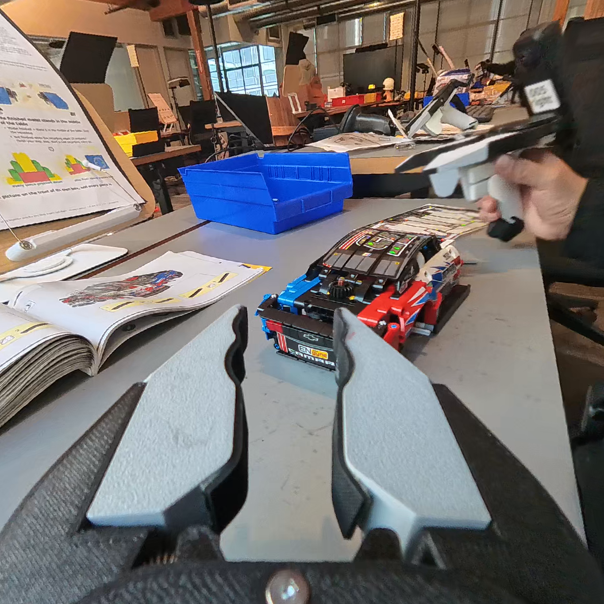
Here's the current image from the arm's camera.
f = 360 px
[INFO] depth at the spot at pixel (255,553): 15.9 centimetres
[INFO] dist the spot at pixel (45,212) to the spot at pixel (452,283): 50.8 centimetres
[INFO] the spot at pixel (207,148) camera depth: 510.3 centimetres
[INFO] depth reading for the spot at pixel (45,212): 47.3 centimetres
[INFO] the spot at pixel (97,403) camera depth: 26.9 centimetres
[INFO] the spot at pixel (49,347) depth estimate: 27.1 centimetres
